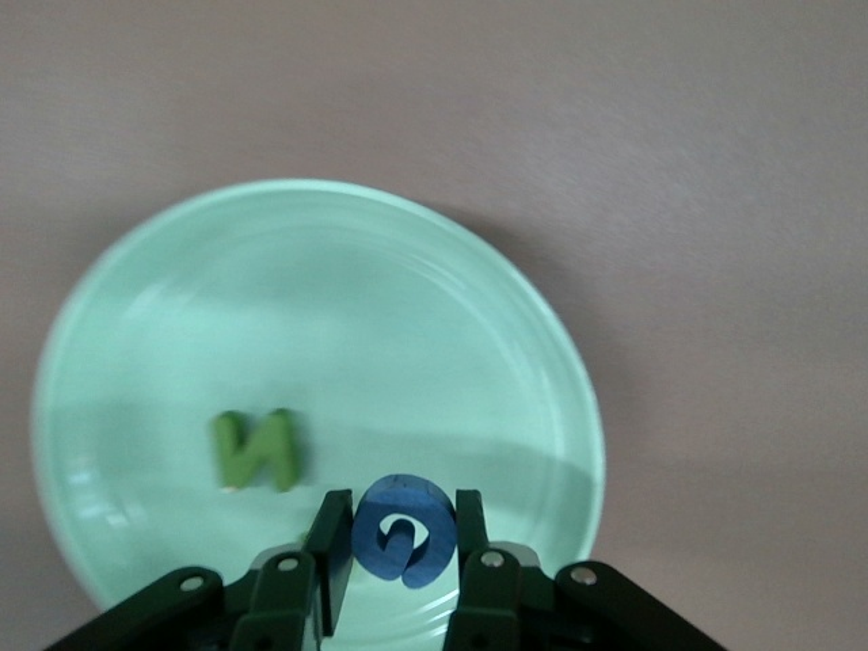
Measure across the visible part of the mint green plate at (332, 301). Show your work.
Actual size: about 19.2 cm
Edge pixels: (35, 405), (581, 363)
Size in the image = sqrt((581 - 35)^2 + (405 - 363)^2) = 548 px
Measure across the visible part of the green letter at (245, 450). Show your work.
Actual size: about 3.0 cm
Edge pixels: (218, 452), (296, 449)
Size in the image = sqrt((296 - 218)^2 + (452 - 449)^2) = 78 px
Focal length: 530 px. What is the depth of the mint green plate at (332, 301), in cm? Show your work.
Distance from the camera = focal length * actual size / size in the image = 530 * 19.2 / 548 = 18.6 cm
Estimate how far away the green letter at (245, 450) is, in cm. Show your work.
Distance from the camera = focal length * actual size / size in the image = 530 * 3.0 / 78 = 20.4 cm
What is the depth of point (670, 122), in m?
0.172
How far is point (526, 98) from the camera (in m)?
0.175
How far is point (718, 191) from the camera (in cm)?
17.5
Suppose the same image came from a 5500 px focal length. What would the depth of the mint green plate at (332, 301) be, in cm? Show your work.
Distance from the camera = focal length * actual size / size in the image = 5500 * 19.2 / 548 = 192.7 cm
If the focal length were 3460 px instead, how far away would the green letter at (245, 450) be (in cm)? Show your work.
Distance from the camera = focal length * actual size / size in the image = 3460 * 3.0 / 78 = 133.1 cm
